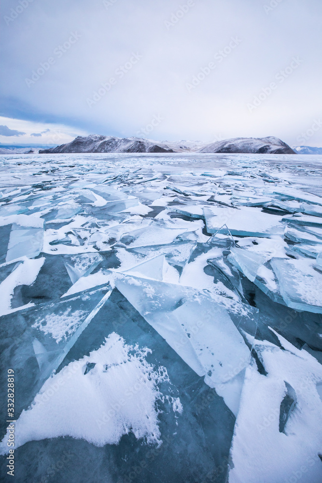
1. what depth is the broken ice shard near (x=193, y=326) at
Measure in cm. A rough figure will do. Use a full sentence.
Along the camera's viewing axis, the broken ice shard near (x=193, y=326) is 116 centimetres out.
